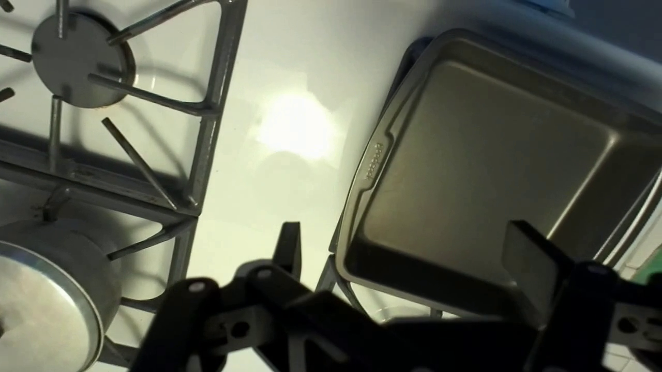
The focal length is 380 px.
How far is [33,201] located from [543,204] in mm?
549

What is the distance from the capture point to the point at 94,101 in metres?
0.350

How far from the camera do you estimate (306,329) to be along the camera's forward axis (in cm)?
8.8

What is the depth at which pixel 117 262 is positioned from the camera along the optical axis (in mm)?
441

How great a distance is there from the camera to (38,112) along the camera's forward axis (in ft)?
1.242

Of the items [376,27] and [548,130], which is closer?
[376,27]

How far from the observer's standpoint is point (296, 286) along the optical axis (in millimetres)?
108

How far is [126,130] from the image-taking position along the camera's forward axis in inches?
15.35

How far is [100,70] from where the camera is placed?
33.9cm

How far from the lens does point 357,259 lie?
37.5 cm

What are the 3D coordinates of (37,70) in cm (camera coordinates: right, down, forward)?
(-26.5, -10.6, 34.0)

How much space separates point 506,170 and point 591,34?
0.448 feet

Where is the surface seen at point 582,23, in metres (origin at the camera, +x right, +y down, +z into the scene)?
(0.218, -0.144, 0.332)

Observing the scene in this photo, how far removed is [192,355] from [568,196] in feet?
1.352

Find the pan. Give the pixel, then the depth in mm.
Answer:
(491, 150), 374 mm

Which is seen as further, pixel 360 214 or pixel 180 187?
pixel 180 187

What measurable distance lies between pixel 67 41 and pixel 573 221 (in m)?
0.509

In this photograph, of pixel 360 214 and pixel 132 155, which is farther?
pixel 132 155
